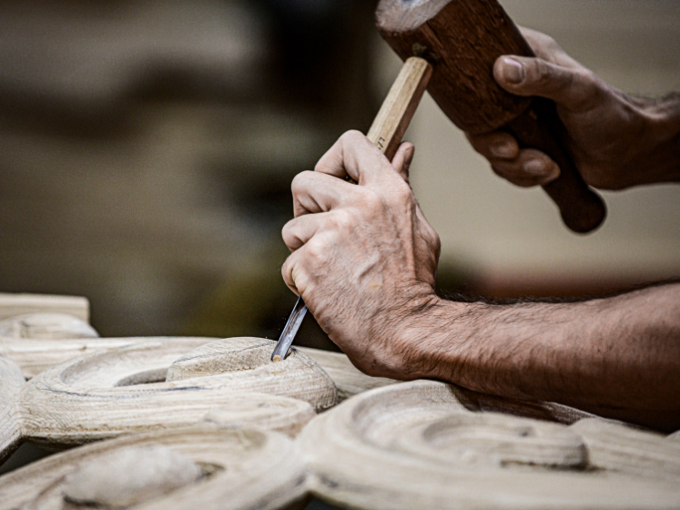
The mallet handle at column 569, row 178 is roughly 1.3 inches across.
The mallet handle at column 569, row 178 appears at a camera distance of 21.9 inches.
